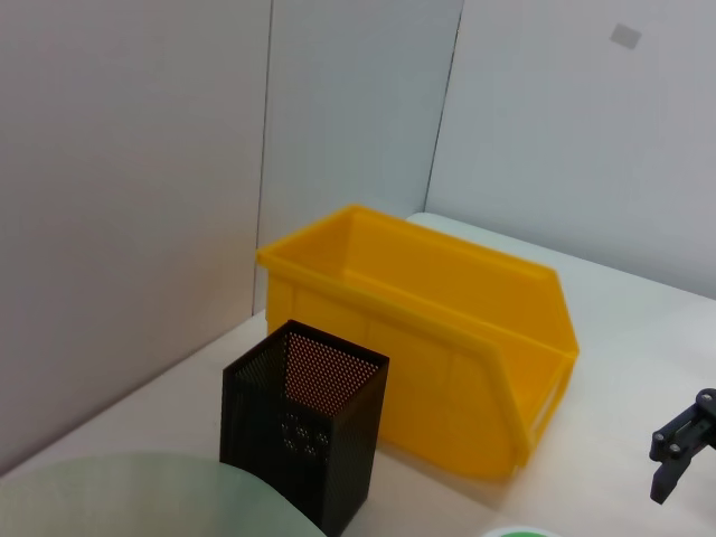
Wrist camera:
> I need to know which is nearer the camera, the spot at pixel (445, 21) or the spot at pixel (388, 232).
That's the spot at pixel (388, 232).
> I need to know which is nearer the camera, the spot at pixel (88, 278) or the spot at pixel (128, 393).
That's the spot at pixel (88, 278).
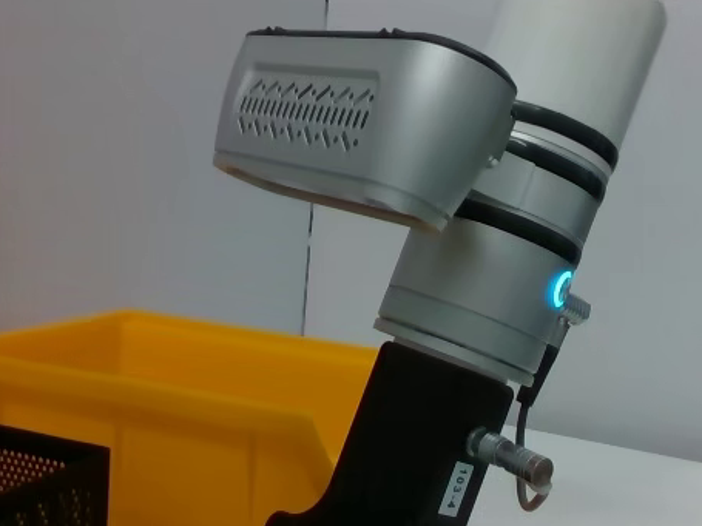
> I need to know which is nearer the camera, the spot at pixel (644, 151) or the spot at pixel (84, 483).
That's the spot at pixel (84, 483).
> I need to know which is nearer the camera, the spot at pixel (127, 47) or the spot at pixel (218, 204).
That's the spot at pixel (127, 47).
